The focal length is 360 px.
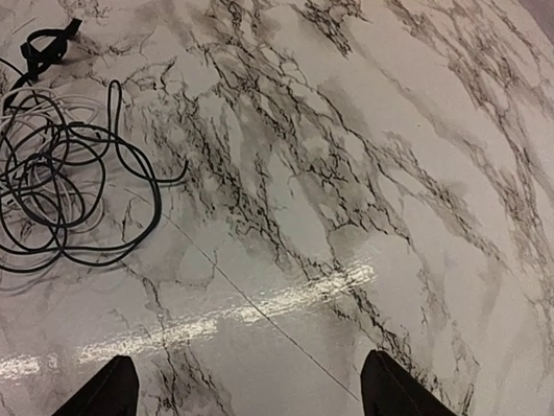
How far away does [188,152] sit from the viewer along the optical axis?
22.1 cm

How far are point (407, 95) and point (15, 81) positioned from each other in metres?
0.317

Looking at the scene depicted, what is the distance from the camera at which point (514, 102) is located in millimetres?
280

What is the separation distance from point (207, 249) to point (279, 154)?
76mm

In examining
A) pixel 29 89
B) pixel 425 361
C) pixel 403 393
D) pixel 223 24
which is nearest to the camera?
pixel 403 393

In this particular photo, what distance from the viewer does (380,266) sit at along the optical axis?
0.212 metres

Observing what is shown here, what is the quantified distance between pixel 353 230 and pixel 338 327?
0.059m

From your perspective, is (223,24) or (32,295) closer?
(32,295)

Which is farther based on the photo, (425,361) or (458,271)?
(458,271)

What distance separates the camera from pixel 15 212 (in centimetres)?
19.2

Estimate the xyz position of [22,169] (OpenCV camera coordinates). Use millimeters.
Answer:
(-169, -24, 197)

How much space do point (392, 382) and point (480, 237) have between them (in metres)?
0.188

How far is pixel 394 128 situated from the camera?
0.248 metres

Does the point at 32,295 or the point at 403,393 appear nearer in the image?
the point at 403,393

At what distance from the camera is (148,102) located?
23.0 cm

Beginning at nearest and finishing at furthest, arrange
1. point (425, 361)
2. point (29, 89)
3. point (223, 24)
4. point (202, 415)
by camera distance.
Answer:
1. point (202, 415)
2. point (425, 361)
3. point (29, 89)
4. point (223, 24)

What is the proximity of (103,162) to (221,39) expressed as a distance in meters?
0.132

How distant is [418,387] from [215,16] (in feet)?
0.950

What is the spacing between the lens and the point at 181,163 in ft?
0.714

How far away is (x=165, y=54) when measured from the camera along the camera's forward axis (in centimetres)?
24.6

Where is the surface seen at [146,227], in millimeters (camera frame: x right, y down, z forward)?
(-76, 12, 202)

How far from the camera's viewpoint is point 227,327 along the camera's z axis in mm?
189

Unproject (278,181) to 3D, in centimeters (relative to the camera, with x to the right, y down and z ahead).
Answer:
(0.1, -1.6, 22.2)
